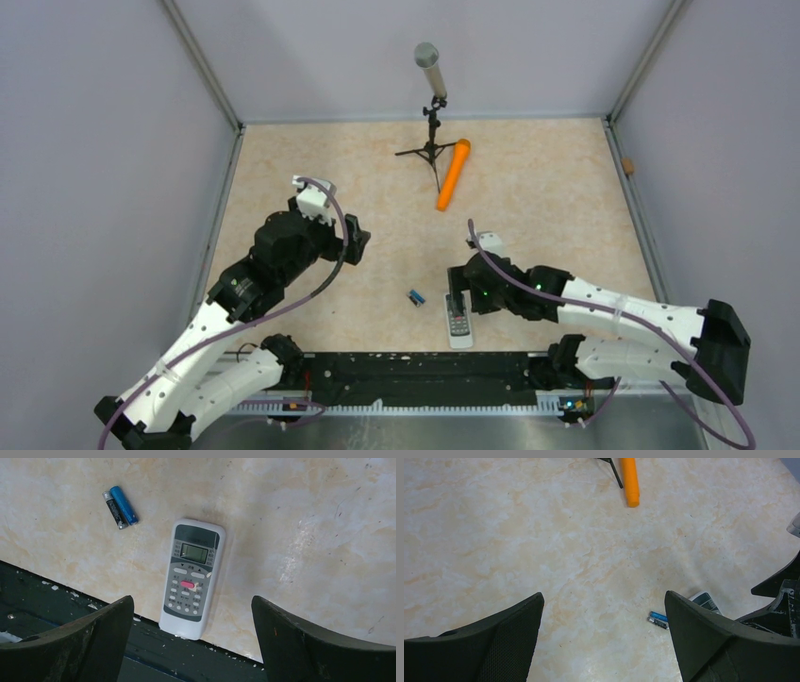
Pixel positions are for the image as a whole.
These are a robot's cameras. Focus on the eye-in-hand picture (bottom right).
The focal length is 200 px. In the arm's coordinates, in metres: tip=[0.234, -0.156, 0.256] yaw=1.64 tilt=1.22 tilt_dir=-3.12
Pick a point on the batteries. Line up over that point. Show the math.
Batteries: at (659, 617)
Going straight down, the gripper lands at: (587, 624)
Error right in the image ≈ 0.137 m
Error up in the image ≈ 0.014 m
Image right, in the arm's axes = (cos(yaw), sin(yaw)) = (cos(1.64), sin(1.64)) = (-0.069, 0.998)
Image up, in the arm's axes = (-sin(yaw), cos(yaw)) = (-0.998, -0.069)
Move = error right × image right + error up × image up = 0.137 × (-0.069, 0.998) + 0.014 × (-0.998, -0.069) = (-0.023, 0.136) m
New position = tip + move = (0.234, -0.156) + (-0.023, 0.136) = (0.211, -0.020) m
Length of the move = √((-0.023)² + 0.136²) = 0.138 m
Lined up before the move (within 0.02 m)? 0.138 ≥ 0.02, so no
